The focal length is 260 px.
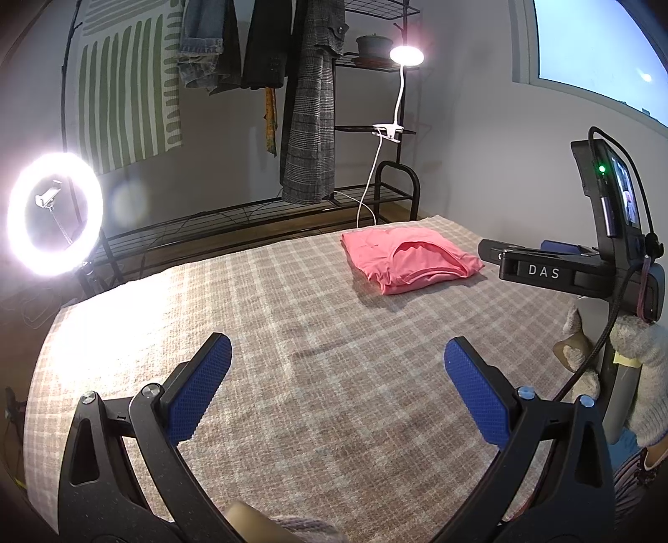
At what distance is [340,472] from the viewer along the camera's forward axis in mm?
193

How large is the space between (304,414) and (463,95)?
1.46m

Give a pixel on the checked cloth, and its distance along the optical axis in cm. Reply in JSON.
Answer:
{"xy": [292, 355], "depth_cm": 32.1}

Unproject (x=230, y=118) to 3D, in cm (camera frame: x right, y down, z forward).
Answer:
(-55.5, -80.7, 112.0)

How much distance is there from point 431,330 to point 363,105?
1.53 meters

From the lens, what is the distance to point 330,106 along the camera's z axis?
2.314 feet

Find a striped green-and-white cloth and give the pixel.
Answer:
[130,84]

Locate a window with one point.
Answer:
[601,46]

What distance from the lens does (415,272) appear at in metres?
0.43

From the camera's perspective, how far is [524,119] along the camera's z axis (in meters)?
0.76

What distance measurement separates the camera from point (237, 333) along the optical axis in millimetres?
349

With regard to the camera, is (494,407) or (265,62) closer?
(494,407)

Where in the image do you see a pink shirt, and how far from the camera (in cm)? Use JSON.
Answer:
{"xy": [407, 259], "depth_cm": 47.5}

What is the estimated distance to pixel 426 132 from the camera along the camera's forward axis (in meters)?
1.27

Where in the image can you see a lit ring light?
(54, 213)

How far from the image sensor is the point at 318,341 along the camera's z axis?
1.129 ft

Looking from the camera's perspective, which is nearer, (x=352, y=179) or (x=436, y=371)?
(x=436, y=371)

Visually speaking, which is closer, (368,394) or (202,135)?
(368,394)

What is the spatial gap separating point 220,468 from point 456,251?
55.0cm

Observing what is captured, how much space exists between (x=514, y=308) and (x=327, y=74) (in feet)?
2.57

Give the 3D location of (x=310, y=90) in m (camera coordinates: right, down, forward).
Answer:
(-0.067, -0.499, 0.587)

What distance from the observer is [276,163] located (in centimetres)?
139.6
